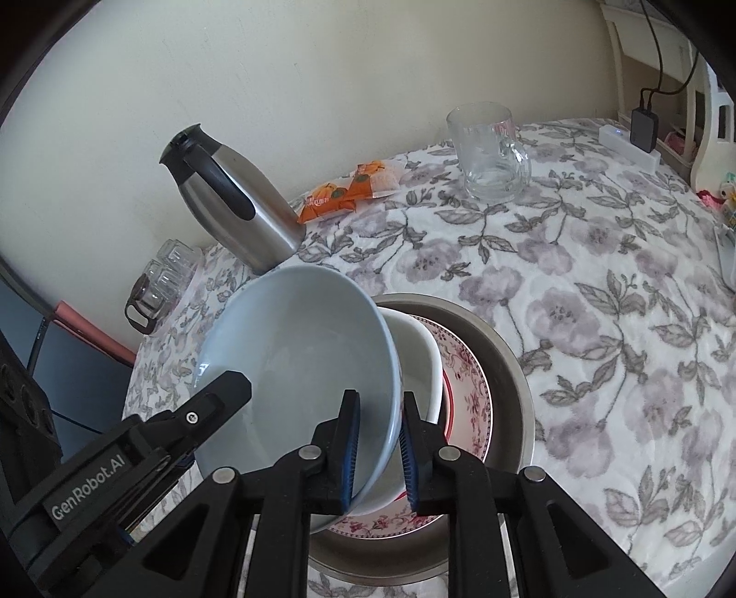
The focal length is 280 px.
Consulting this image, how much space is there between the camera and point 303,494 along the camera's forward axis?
0.204 feet

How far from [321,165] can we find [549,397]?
1.853ft

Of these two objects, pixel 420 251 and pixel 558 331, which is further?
pixel 420 251

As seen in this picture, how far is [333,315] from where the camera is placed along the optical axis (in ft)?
0.433

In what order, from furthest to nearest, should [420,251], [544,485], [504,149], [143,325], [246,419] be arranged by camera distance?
[143,325] → [420,251] → [504,149] → [246,419] → [544,485]

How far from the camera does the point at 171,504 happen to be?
30.2 centimetres

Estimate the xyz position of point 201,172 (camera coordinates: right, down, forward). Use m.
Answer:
(-0.204, -0.181, 0.254)

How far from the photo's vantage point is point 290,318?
143 millimetres

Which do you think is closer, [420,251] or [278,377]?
[278,377]

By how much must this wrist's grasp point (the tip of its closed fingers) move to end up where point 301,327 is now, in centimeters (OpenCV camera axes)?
(-3.8, -3.5, 1.4)

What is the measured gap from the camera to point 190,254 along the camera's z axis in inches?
23.31

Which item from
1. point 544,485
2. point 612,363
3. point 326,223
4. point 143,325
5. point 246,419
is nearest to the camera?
point 544,485

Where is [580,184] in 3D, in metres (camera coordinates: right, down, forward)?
(0.275, -0.186, 0.267)

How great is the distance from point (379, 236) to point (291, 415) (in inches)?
11.14

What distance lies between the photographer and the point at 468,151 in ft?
0.886

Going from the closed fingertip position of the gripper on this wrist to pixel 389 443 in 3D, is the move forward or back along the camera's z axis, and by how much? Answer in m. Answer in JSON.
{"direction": "back", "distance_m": 0.038}

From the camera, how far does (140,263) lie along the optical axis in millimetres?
687

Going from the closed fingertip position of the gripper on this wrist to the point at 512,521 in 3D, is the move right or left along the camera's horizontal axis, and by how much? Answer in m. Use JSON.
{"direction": "right", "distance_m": 0.038}

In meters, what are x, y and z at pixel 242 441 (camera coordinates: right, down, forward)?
(-0.072, 0.064, 0.134)

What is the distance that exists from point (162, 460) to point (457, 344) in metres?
0.193

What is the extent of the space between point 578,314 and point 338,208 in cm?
36.3

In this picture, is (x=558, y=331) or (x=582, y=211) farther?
(x=582, y=211)

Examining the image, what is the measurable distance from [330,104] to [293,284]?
1.555 ft

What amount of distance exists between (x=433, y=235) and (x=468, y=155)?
4.41 inches

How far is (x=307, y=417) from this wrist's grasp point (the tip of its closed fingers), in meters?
0.040

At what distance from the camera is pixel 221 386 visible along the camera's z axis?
0.119m

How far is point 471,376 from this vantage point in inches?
7.55
